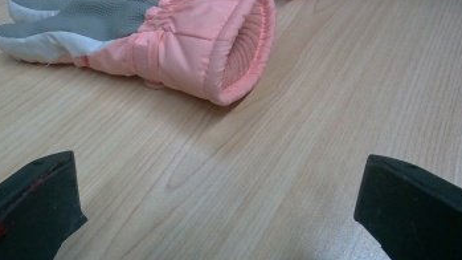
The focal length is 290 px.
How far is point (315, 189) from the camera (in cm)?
13.1
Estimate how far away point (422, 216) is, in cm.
6.7
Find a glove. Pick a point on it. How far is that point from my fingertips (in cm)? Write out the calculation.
Where the fingertips would meet: at (215, 173), depth ≈ 11.4 cm
Glove: at (189, 41), depth ≈ 14.6 cm
Ahead = object depth - fingertip depth = 14.6 - 11.4 = 3.2 cm
Right of the fingertips ≈ -1.0 cm
Down from the fingertips ≈ -6.4 cm
Total distance = √(ahead² + right² + down²) = √(3.2² + (-1.0)² + (-6.4)²) = 7.2 cm
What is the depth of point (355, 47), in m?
0.195
